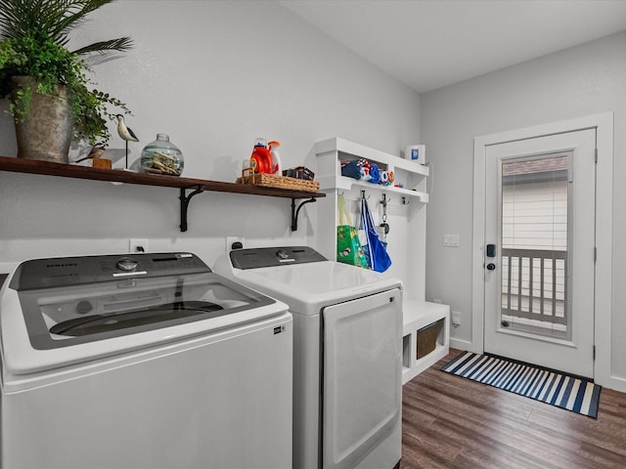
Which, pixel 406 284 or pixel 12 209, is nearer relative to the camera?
pixel 12 209

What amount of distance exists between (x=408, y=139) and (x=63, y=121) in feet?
9.95

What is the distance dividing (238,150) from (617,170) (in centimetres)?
281

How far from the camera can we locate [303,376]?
127cm

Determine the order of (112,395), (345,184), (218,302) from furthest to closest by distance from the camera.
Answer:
1. (345,184)
2. (218,302)
3. (112,395)

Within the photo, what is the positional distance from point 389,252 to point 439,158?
3.90ft

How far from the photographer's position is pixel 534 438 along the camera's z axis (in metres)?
1.95

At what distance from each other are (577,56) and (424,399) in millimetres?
2962

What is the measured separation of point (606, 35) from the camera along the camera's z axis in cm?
255

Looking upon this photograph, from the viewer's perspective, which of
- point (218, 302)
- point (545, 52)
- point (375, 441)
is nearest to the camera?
point (218, 302)

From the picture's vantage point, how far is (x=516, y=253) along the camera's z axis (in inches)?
117

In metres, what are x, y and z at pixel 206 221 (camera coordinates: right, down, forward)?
(-0.58, -0.07, 1.80)

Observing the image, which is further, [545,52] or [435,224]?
[435,224]

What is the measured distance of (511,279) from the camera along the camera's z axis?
3006mm

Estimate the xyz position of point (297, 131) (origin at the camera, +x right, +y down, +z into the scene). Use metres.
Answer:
(-0.10, -0.71, 2.29)

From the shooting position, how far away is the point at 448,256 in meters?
3.43

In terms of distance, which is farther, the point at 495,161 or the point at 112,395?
the point at 495,161

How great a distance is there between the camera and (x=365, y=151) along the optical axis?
2.57 metres

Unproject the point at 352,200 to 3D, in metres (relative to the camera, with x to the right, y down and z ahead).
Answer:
(0.33, -0.28, 2.75)

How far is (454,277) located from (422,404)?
1.47 m

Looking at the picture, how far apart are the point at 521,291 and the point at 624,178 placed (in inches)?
44.9

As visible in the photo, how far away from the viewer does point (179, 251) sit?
5.54ft

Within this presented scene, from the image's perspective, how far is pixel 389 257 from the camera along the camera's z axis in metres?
2.94
